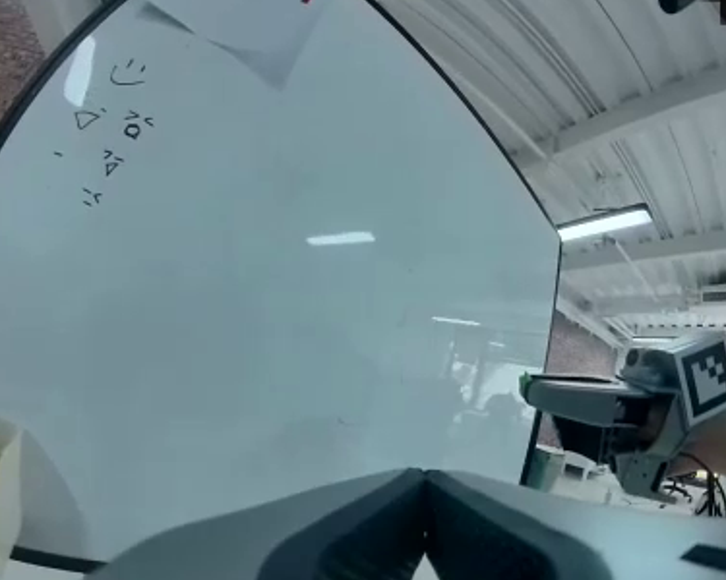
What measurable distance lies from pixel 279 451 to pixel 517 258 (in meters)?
0.675

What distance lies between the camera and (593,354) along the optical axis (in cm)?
383.0

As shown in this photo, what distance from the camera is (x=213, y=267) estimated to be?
30.1 centimetres

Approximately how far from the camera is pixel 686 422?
12.4 centimetres

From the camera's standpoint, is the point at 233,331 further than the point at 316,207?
No

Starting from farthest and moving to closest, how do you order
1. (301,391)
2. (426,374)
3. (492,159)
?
(492,159), (426,374), (301,391)

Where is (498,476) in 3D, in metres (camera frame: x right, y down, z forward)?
(0.341, 0.497, 0.618)

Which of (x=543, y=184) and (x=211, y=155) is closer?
(x=211, y=155)

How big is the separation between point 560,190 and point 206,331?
2804mm

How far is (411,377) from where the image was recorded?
1.482 ft

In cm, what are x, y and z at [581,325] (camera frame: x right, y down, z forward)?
(341.7, 52.2, 373.8)

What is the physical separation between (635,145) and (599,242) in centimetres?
147.0

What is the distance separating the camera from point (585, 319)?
350.4cm

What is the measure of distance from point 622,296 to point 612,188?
2346 mm

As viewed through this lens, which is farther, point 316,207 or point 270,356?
point 316,207

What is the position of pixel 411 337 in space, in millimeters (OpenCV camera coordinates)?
(76, 76, 455)

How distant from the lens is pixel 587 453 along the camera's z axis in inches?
8.15

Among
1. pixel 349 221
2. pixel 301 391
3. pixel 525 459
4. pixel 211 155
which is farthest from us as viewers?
pixel 525 459

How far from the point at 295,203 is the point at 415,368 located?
303 millimetres

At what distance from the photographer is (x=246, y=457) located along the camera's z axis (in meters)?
0.302

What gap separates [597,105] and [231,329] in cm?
225.0

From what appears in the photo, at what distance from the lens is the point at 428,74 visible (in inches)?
19.74

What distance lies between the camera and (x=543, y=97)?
1.487 m
